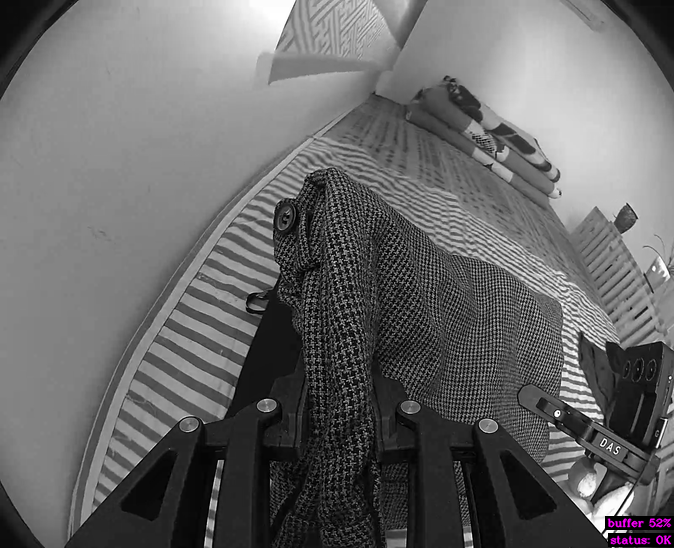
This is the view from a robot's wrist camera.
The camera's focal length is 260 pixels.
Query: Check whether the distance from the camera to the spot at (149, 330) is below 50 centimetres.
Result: yep
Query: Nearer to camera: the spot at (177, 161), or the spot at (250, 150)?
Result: The spot at (177, 161) is closer.
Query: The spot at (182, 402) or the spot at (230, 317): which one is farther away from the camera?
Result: It would be the spot at (230, 317).
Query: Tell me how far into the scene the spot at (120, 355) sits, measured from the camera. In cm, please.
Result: The spot at (120, 355) sits about 20 centimetres away.
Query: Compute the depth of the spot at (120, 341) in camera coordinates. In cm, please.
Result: Somewhere near 19 centimetres.
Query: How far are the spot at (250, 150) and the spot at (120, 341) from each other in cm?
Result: Straight line: 30 centimetres.
